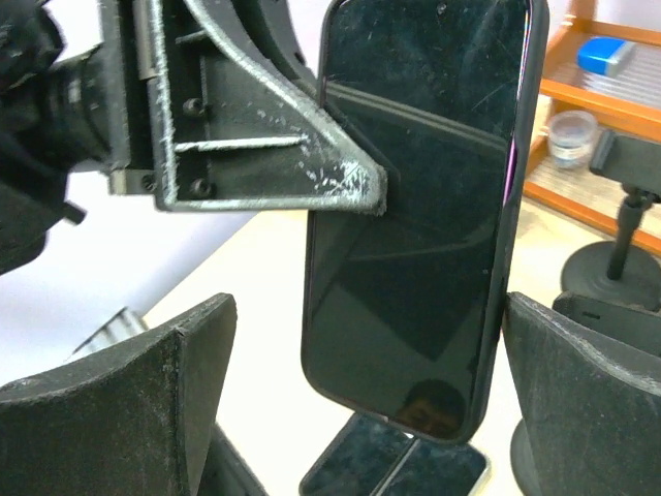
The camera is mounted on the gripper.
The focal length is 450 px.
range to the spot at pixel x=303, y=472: 50.1 cm.
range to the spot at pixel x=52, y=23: 21.3 cm.
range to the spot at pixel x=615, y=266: 45.8 cm.
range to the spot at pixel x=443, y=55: 13.7 cm.
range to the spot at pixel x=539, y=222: 58.0 cm.
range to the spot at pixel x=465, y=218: 13.7 cm.
